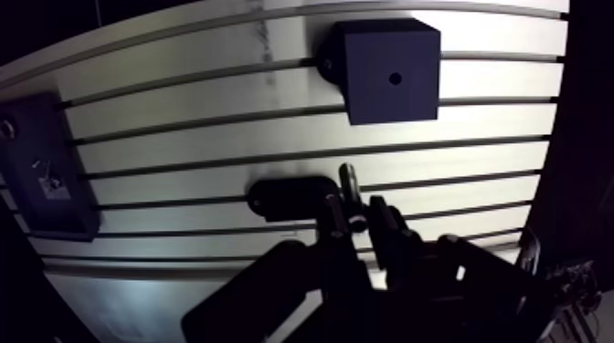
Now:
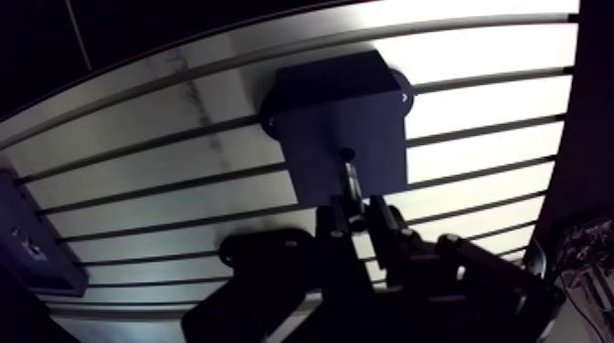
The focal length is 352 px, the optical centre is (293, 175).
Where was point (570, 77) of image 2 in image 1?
[562, 66]
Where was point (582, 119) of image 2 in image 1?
[570, 157]
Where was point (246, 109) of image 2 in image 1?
[304, 53]
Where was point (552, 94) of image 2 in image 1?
[546, 79]
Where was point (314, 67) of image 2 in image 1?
[367, 22]
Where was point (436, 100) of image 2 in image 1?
[454, 69]
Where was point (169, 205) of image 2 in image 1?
[211, 140]
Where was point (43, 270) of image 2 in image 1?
[53, 212]
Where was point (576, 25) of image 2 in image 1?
[566, 22]
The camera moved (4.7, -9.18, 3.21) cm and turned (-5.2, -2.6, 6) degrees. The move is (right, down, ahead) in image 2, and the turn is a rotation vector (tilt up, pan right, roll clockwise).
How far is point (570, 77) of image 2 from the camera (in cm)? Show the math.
Match in image 1: (562, 66)
Lens distortion: too large to triangulate
Estimated depth ≈ 23.6 cm
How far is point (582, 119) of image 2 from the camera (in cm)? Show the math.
Match in image 1: (570, 157)
Lens distortion: too large to triangulate
Estimated depth ≈ 127.7 cm
